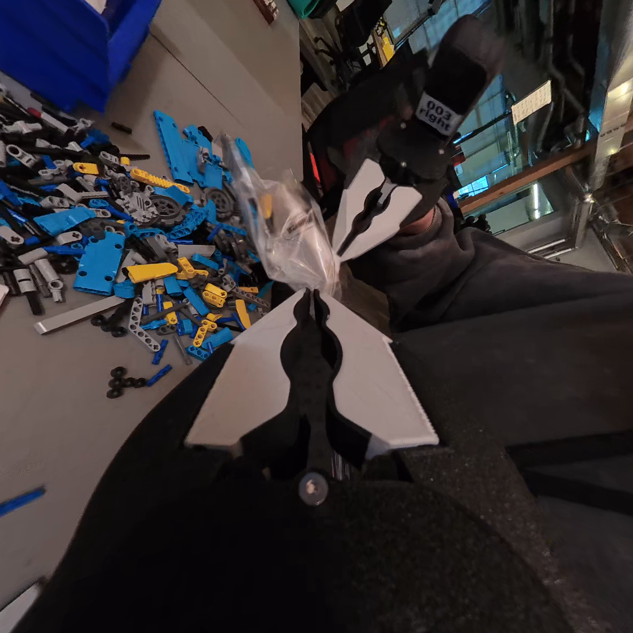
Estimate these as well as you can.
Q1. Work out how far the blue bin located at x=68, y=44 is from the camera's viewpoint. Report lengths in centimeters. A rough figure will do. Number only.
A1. 19

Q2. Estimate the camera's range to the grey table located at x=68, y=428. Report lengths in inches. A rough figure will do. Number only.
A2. 7

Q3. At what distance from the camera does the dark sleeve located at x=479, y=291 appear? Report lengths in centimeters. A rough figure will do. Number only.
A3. 41

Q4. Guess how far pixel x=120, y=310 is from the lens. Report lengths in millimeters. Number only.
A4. 219

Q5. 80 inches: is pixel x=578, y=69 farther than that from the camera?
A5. Yes.

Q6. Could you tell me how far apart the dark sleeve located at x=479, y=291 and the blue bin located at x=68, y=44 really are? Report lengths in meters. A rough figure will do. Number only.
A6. 0.51

